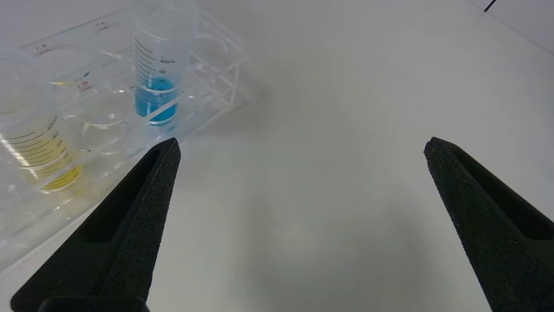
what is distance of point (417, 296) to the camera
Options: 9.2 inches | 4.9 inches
9.2 inches
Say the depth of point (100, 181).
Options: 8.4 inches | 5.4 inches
8.4 inches
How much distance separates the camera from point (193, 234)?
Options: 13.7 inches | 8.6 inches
8.6 inches
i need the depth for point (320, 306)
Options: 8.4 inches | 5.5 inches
8.4 inches
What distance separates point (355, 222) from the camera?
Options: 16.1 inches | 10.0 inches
10.0 inches
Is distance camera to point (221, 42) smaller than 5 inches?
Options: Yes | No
No
